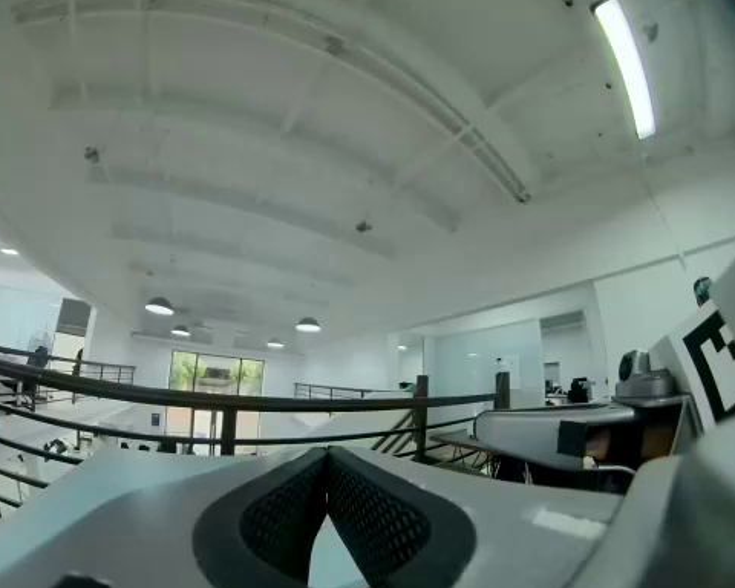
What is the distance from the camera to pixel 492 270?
3320mm

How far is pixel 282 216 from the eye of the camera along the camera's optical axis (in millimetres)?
3691

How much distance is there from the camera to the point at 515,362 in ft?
14.135

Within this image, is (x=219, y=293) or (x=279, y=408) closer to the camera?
(x=279, y=408)

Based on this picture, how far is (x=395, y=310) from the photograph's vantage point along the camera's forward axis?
15.476 feet

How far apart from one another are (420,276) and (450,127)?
265.3cm

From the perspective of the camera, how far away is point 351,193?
11.339 ft

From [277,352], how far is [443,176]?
21.070 feet

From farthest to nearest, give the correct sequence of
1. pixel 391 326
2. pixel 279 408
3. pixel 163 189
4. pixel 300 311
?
pixel 300 311 → pixel 391 326 → pixel 163 189 → pixel 279 408

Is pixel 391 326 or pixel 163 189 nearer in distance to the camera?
pixel 163 189

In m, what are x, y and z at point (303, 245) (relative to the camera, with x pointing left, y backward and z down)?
(1.254, -4.526, -0.994)

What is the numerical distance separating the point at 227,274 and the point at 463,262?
16.723ft

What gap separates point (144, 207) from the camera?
114.54 inches

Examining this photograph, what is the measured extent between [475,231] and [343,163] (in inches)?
89.11

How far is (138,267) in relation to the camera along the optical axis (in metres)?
3.939

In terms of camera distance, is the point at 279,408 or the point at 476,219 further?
the point at 476,219

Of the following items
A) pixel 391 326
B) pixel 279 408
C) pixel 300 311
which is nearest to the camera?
pixel 279 408

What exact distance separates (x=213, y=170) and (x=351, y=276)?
3660 millimetres

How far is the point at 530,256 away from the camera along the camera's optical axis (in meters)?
2.900

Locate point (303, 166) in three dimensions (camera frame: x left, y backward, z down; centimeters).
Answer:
(81.1, -293.5, -177.3)

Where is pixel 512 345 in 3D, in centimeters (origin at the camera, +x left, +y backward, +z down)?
(-303.5, -445.3, 97.8)

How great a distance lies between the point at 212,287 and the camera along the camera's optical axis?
16.767ft

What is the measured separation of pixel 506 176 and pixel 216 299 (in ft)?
22.550
